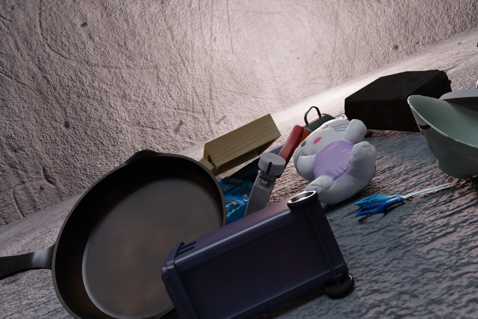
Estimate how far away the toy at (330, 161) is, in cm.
65.6
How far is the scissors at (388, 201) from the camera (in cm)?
50.1
